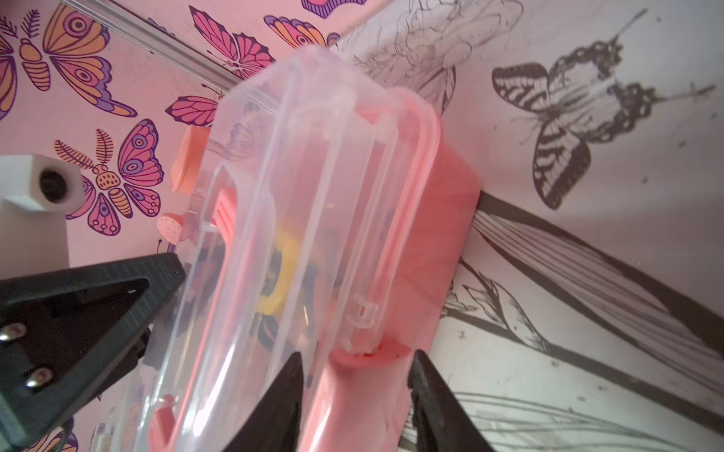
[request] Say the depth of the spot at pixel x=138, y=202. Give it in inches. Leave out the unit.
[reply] 19.9
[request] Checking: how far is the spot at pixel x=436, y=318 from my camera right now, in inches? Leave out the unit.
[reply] 6.2
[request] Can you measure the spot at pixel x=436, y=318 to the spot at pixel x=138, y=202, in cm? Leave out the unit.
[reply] 60.3
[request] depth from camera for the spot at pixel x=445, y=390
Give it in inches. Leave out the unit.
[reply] 2.9
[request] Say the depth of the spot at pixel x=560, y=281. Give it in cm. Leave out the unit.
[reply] 12.3
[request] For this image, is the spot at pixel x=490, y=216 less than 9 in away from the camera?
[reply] Yes.
